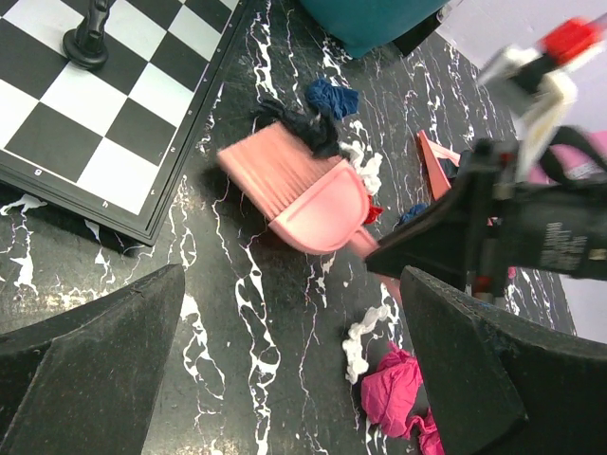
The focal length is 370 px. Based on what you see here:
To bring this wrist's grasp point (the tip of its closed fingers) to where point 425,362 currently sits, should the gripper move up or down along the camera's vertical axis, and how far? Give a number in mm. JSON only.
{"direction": "down", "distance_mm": 25}

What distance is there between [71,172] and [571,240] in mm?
285

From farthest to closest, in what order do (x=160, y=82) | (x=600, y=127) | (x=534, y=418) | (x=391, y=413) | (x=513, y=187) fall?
(x=600, y=127)
(x=391, y=413)
(x=160, y=82)
(x=513, y=187)
(x=534, y=418)

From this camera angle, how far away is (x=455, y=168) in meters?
0.536

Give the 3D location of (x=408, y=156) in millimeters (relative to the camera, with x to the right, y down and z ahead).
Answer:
(147, -97, 487)

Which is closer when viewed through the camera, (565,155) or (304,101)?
(565,155)

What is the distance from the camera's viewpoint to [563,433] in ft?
0.206

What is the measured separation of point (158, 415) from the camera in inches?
8.40

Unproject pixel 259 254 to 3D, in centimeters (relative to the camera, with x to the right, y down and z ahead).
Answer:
(-2.9, 1.9, 29.1)

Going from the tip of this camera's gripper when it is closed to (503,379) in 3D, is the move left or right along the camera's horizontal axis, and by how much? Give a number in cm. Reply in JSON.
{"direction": "right", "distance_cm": 4.5}

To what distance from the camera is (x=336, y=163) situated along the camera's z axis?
1.116 ft

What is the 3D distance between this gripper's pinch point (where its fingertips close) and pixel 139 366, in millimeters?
64

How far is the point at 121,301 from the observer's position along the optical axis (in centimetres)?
10.1

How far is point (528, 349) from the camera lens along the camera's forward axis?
7.0 centimetres

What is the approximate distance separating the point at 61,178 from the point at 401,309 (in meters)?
0.320

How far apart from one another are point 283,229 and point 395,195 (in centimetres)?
21.7

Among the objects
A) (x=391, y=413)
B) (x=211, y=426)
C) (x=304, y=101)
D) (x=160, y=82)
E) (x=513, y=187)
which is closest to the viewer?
(x=513, y=187)

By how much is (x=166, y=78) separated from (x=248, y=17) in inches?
6.15

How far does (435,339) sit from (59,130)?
0.216 meters

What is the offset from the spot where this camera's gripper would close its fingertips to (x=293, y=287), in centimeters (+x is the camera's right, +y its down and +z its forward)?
(-0.1, 2.8, 15.4)

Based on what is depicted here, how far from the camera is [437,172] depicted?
49.1 cm

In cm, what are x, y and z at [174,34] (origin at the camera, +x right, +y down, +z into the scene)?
(-9.1, -14.6, 27.4)

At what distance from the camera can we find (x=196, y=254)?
25.8 cm

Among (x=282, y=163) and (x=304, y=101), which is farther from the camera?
(x=304, y=101)

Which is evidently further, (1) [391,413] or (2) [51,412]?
(1) [391,413]

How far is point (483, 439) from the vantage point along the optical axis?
8.5 centimetres

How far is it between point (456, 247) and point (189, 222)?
0.185m
